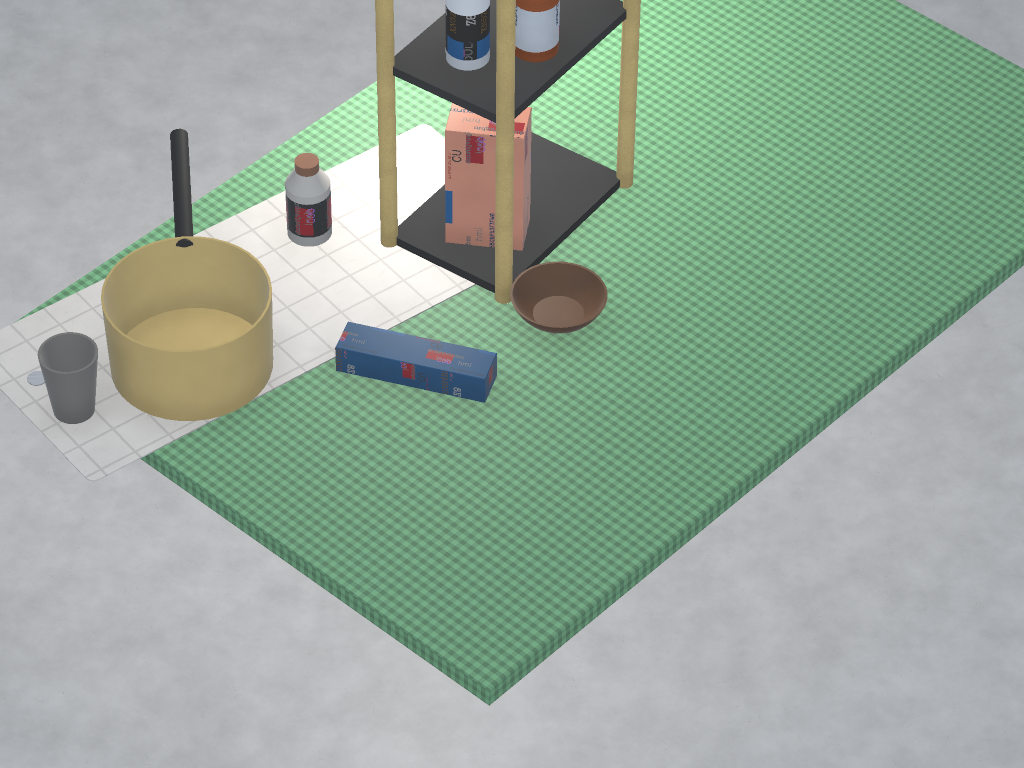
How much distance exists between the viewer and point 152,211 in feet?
17.54

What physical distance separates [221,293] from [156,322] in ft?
0.28

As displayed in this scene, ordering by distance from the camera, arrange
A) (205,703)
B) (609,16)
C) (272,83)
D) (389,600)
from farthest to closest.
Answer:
(272,83), (205,703), (609,16), (389,600)

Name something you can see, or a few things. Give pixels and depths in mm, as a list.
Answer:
- cup [70, 375]: 4027 mm
- bowl [558, 296]: 4258 mm

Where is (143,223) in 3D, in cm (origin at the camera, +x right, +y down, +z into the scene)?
(-56.2, -24.5, 532.8)

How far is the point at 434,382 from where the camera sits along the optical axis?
412.8cm

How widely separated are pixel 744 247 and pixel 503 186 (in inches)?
14.62

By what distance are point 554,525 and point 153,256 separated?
1.956 feet

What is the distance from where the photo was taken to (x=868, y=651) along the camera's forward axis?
4.72 metres

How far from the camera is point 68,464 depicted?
495.8 centimetres

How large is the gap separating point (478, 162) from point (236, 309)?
13.46 inches

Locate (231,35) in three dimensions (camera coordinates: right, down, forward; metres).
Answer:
(-0.454, -0.564, 5.657)

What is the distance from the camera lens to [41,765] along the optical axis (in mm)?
4563

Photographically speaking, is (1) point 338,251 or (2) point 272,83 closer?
(1) point 338,251

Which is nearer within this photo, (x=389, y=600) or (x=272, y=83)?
(x=389, y=600)

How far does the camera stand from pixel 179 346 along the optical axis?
4186mm

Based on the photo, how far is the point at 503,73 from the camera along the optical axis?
400.0 centimetres

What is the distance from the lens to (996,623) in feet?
15.60
